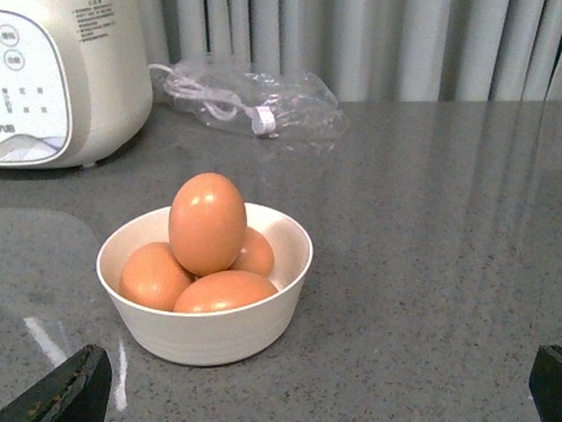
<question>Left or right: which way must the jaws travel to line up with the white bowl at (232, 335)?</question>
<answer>Left</answer>
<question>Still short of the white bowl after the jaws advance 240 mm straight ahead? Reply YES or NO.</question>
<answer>NO</answer>
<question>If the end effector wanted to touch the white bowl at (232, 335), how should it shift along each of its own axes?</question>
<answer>26 mm left, 96 mm down and 120 mm forward</answer>
